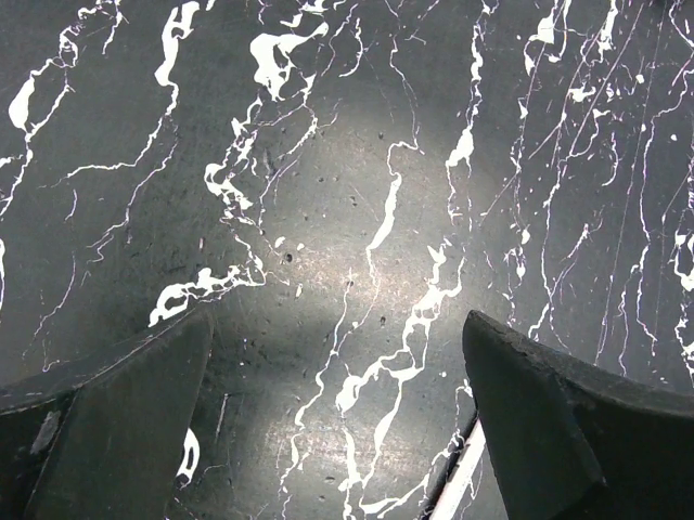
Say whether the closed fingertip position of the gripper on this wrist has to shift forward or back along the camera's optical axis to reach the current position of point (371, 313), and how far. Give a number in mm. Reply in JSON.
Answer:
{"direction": "forward", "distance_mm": 93}

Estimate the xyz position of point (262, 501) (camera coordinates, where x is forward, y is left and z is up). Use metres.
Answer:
(0.221, 0.040, -0.125)

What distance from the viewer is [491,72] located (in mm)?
273

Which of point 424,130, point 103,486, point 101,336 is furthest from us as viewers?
point 424,130

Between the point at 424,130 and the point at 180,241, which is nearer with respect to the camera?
the point at 180,241

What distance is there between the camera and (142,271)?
218mm

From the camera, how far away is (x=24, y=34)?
215 millimetres

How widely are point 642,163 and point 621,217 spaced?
0.044 metres

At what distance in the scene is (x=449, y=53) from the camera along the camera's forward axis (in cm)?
26.7

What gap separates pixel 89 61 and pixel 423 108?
18.7cm

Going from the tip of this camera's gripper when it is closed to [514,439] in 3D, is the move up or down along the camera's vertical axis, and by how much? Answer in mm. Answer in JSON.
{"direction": "down", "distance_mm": 24}

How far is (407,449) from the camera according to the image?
0.240m

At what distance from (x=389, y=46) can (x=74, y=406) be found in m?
0.255

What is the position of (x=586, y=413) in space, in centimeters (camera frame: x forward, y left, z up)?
(7.4, -4.3, -2.6)

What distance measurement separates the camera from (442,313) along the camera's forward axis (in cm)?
25.2

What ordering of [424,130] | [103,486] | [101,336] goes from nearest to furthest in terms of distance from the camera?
[103,486] < [101,336] < [424,130]

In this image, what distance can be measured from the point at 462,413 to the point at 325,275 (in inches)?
4.51

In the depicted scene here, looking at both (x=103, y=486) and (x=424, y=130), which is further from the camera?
(x=424, y=130)

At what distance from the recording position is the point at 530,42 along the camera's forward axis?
282mm

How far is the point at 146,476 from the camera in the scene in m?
0.102

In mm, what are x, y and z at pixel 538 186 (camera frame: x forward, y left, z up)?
(273, -128, 49)

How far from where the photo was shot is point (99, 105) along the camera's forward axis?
220mm

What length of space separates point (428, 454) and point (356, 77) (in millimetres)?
224

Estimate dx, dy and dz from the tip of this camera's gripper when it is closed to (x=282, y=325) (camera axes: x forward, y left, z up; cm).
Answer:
(8.2, 2.9, -1.5)

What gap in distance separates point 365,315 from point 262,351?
0.197ft

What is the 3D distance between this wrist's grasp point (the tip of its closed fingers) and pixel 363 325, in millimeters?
94

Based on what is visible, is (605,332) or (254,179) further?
(605,332)
